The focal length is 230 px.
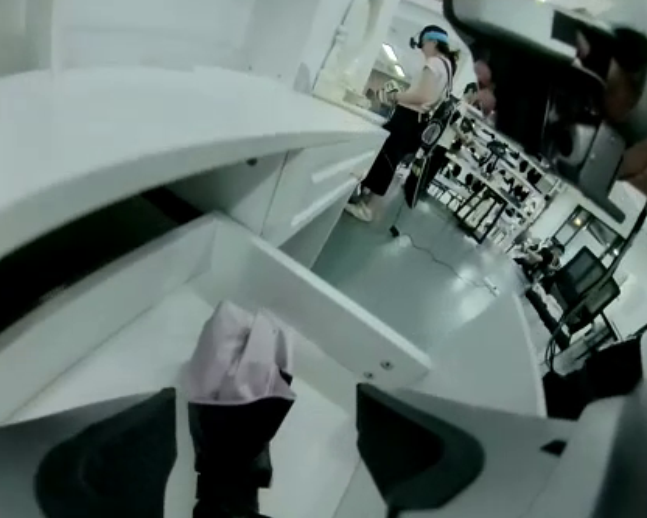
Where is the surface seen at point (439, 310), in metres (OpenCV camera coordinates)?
(0.812, 0.342, 1.597)

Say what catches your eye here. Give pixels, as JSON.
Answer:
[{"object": "umbrella", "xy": [232, 417]}, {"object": "person", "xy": [428, 77]}]

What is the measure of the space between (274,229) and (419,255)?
74.92 inches

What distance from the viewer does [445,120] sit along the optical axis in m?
1.416

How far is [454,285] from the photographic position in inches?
75.70

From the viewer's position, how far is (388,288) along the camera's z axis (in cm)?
152.8

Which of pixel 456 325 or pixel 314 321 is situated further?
pixel 456 325

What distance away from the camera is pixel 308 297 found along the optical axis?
253 millimetres

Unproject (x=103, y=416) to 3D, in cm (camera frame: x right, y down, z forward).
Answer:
(-6.7, 5.1, 4.4)

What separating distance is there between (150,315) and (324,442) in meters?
0.233

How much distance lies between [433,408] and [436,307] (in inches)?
68.24

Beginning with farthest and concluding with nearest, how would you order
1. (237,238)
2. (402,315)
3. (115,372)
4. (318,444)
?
(402,315)
(237,238)
(318,444)
(115,372)

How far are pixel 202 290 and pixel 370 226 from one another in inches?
73.06

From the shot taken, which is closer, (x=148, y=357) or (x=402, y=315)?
(x=148, y=357)

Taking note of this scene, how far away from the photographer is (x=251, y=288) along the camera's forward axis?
0.269 metres

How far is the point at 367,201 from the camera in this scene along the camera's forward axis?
6.736ft

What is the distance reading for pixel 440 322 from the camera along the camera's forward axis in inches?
59.58

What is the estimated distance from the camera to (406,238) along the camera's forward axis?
2.114 metres
